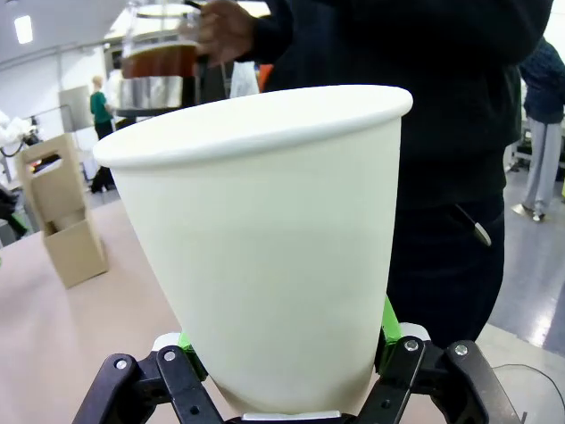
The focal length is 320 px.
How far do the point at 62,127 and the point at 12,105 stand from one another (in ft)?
3.708

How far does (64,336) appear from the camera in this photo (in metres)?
0.321

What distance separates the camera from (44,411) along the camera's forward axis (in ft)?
0.697

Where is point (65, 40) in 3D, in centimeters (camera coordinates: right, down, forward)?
(-375.4, -300.1, 417.3)

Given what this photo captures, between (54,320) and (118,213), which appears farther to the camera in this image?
(118,213)

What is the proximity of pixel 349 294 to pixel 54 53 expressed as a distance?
6668 mm

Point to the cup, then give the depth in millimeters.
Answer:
(265, 256), 63 millimeters

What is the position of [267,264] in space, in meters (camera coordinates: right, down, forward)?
(-0.003, 0.011, 0.064)

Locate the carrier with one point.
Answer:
(63, 220)

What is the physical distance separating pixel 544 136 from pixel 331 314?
300.0 cm

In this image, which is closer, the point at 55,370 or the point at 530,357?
the point at 55,370

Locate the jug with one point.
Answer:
(162,60)

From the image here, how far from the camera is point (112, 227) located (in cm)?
63.4

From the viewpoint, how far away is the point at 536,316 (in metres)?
1.300

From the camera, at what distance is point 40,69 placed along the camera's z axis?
14.032 feet

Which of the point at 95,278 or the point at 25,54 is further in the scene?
the point at 25,54

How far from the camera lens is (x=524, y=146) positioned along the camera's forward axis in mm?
3625

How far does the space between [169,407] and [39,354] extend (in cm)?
20.5

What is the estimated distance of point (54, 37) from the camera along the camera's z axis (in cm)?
381.2

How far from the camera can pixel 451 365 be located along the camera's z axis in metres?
0.082
